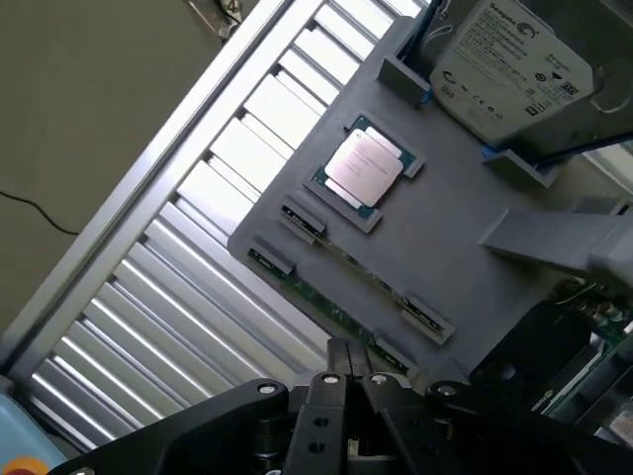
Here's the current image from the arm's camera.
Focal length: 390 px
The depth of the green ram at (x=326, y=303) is 273 millimetres.
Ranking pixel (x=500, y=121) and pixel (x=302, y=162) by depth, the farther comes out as pixel (x=302, y=162).
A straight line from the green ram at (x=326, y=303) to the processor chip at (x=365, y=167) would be 97 millimetres long.
